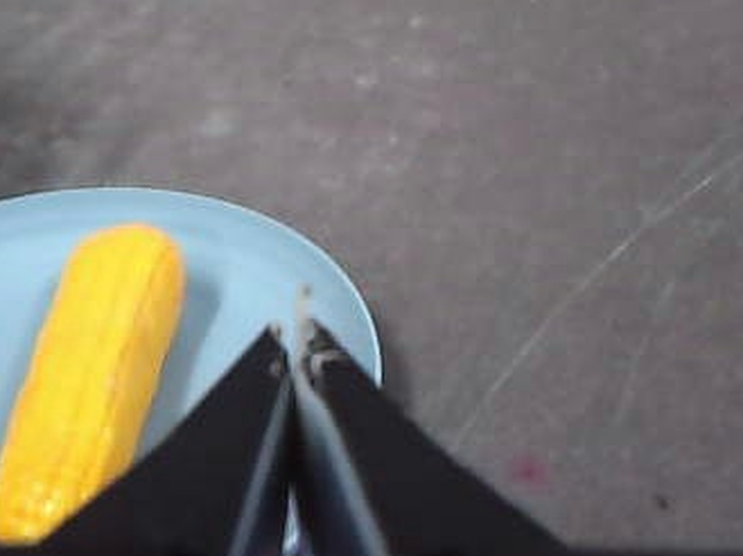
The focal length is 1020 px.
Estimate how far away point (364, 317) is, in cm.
33.2
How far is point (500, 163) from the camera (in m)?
0.460
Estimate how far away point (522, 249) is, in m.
0.404
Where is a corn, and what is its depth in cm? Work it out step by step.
Pixel: (109, 326)
Endpoints: (29, 367), (148, 408)
Apparent size = √((148 − 29)² + (408 − 367)²) = 126 px
Physical size ≈ 3.8 cm
Distance = focal length × physical size / apparent size = 1020 × 3.8 / 126 = 30.8 cm
